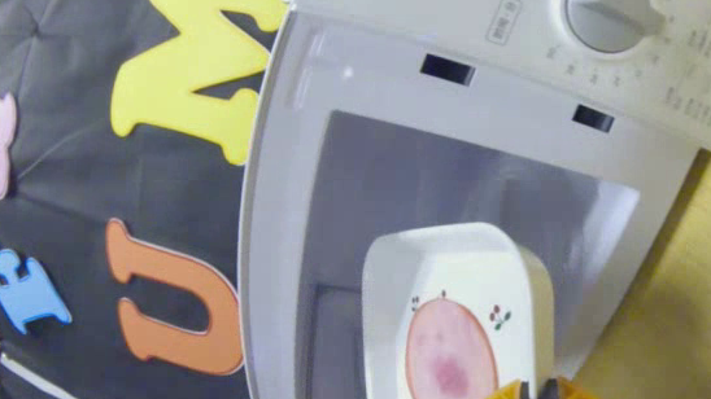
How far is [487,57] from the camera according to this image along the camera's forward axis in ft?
0.460

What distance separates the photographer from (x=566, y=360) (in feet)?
0.852

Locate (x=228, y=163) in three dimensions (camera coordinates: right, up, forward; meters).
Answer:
(-0.192, 0.059, 0.598)

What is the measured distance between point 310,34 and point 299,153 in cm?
5.9

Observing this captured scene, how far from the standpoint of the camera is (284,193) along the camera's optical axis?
19.7 centimetres

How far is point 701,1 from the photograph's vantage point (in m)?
0.118

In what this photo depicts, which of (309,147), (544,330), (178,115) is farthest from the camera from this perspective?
(178,115)

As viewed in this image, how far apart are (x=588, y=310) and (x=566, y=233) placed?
0.216ft

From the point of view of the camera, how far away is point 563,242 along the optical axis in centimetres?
26.9

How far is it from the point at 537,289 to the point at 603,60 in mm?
106

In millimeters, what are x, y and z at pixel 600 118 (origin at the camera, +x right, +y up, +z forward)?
(121, 50, 182)

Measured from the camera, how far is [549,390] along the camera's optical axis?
0.112 metres

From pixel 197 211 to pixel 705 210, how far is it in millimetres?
636

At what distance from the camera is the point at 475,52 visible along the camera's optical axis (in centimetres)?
13.9

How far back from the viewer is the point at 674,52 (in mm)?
130

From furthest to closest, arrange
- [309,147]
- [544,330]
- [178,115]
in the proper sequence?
[178,115], [309,147], [544,330]

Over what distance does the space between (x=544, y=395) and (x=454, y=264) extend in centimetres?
9.4

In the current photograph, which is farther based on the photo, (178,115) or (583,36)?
(178,115)

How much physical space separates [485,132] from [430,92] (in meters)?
0.035

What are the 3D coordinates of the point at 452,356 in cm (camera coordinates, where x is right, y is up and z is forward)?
(4.3, -8.8, 18.9)

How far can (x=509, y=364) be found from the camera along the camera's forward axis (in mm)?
147

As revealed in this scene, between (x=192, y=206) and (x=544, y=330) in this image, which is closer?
(x=544, y=330)
